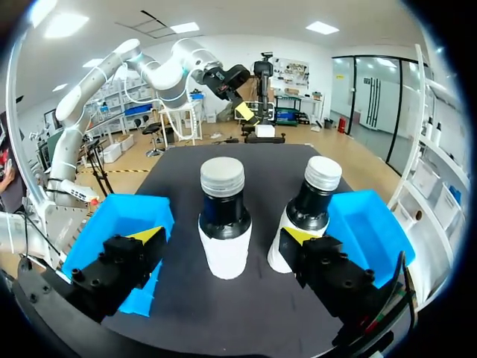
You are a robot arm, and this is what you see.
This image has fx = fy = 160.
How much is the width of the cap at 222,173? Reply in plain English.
About 3.7 centimetres across.

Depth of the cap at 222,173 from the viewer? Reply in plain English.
13.2 centimetres.

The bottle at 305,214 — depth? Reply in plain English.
Roughly 15.7 centimetres.

